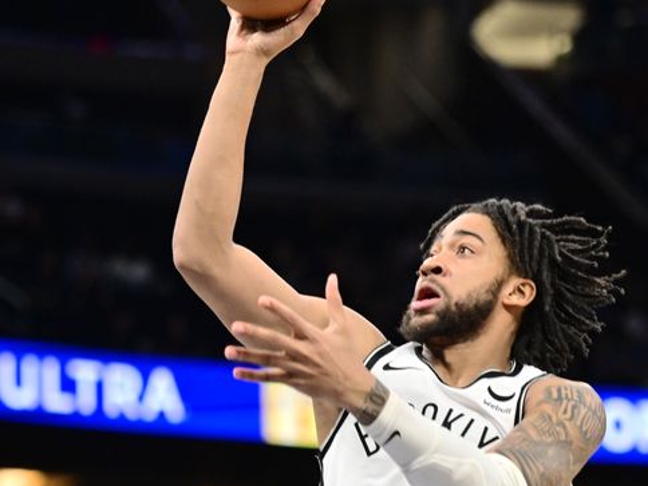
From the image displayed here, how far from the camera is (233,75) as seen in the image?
9967 mm

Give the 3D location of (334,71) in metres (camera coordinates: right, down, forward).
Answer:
(0.15, -2.50, 56.57)

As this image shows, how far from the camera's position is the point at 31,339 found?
36.8 meters

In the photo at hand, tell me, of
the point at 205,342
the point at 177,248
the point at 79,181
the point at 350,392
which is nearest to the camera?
the point at 350,392

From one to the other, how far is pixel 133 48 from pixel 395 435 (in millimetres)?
44023

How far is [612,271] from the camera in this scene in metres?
44.1

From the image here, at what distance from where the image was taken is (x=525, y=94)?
172 ft

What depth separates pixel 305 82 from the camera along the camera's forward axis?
177 ft

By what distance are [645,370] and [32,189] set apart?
957cm

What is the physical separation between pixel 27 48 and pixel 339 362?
43546 millimetres

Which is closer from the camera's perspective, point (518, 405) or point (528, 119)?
point (518, 405)

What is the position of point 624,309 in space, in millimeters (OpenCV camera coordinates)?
(3429, 764, 44198)

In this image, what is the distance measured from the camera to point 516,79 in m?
53.1

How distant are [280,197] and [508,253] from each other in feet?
125

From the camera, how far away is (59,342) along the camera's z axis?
1469 inches

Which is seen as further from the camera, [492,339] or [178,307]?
[178,307]

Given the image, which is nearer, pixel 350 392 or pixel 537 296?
pixel 350 392

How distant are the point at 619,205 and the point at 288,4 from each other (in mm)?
37623

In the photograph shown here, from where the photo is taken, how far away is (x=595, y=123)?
167ft

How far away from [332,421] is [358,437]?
0.18 m

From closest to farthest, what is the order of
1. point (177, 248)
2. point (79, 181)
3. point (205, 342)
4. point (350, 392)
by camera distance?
point (350, 392) < point (177, 248) < point (205, 342) < point (79, 181)

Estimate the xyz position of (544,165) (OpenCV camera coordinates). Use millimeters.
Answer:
(2836, -1000, 49871)

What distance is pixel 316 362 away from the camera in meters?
8.32
